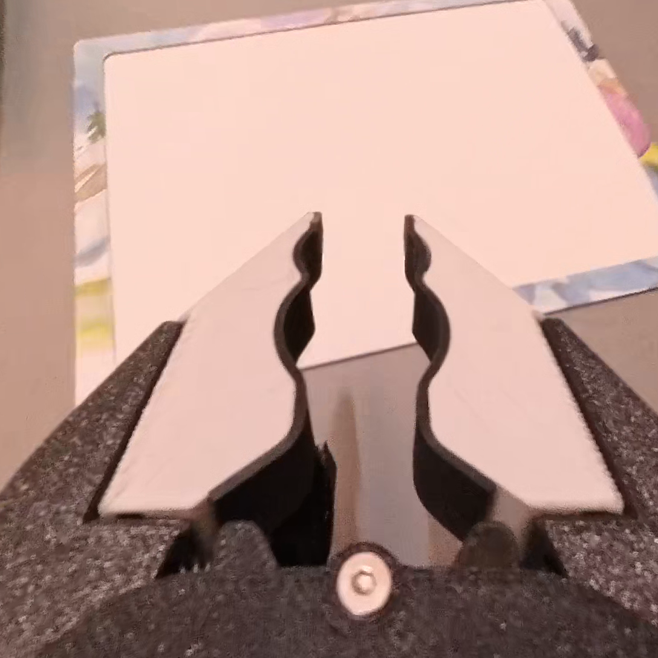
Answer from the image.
| closer to viewer the empty puzzle tray near 626,121 vs pixel 162,596 | pixel 162,596 |
| depth reading for pixel 625,152 (cm) | 24 |
| depth to pixel 461,332 (cm) | 9 |
| pixel 355,266 depth from viewpoint (cm) | 23 |
| distance camera to pixel 618,475 (cm) | 7 |
